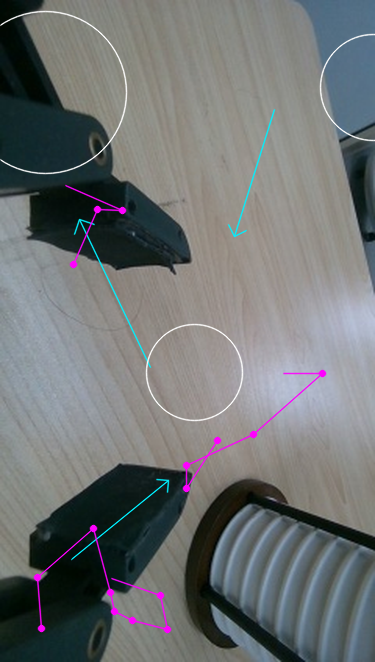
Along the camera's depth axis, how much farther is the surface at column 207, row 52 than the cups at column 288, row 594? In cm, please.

7.1 cm

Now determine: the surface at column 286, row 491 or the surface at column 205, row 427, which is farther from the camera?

The surface at column 286, row 491

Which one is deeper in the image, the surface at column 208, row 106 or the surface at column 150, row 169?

The surface at column 208, row 106

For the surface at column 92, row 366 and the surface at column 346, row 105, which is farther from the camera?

The surface at column 346, row 105

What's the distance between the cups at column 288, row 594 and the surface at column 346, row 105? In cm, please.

152.0 cm

